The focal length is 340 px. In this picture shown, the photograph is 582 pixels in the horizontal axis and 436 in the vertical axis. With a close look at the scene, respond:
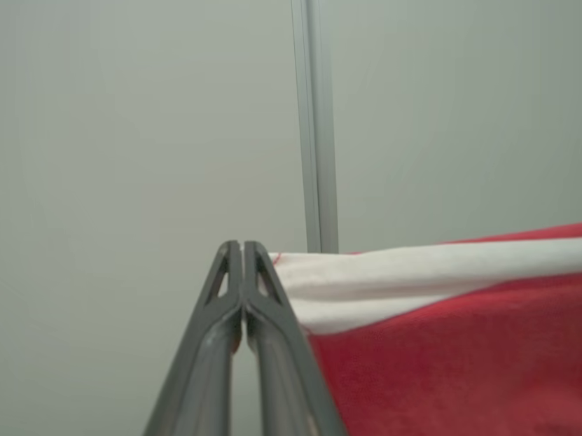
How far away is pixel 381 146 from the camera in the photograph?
2.209ft

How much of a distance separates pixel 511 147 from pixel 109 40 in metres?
0.782

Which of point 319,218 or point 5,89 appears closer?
point 5,89

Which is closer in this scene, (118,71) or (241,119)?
(118,71)

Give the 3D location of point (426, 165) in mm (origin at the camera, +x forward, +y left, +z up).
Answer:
(711, -266, 103)

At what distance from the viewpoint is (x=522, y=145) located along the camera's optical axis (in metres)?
0.763

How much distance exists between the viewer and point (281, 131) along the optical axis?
60.6 centimetres

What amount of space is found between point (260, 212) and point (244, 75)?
231 millimetres

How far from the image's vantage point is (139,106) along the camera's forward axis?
1.663 feet

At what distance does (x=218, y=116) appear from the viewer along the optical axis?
559 millimetres

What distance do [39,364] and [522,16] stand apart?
1070 mm

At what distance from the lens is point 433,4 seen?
65.6 centimetres

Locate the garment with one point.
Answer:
(501, 351)

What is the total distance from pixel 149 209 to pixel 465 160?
620mm

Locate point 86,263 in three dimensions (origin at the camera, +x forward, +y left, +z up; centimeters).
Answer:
(49.6, 31.7, -7.1)

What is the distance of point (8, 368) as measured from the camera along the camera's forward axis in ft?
1.501

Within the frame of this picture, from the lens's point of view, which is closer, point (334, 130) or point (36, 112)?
point (36, 112)

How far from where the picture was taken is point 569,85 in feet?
2.517
